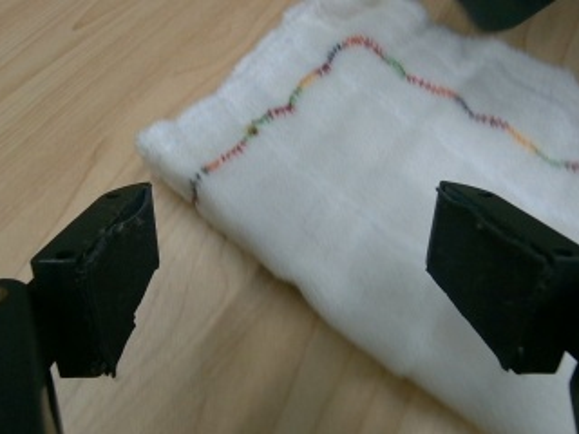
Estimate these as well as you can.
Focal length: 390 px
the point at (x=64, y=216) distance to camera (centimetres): 14.2
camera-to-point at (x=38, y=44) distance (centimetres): 18.1
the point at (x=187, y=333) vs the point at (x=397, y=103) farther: point at (x=397, y=103)
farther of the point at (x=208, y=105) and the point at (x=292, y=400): point at (x=208, y=105)
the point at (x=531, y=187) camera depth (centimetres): 15.5
